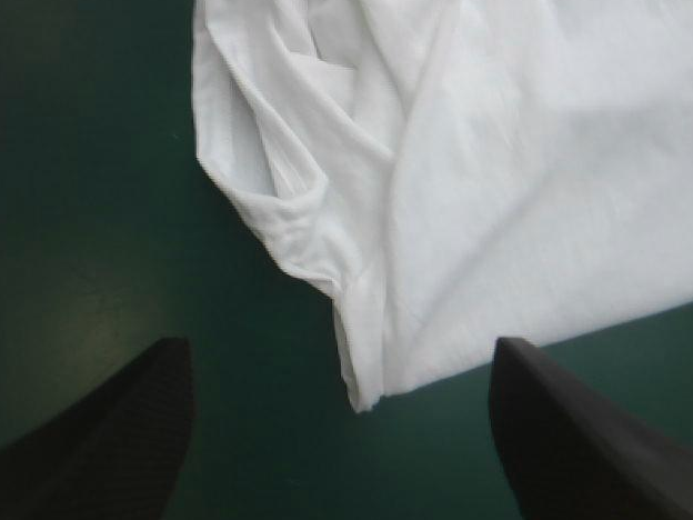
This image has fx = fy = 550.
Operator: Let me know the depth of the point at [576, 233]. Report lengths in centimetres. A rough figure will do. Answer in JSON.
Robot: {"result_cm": 27}
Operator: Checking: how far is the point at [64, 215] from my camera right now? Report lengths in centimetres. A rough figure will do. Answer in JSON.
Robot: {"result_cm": 28}
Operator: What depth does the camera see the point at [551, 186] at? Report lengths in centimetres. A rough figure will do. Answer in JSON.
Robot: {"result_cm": 27}
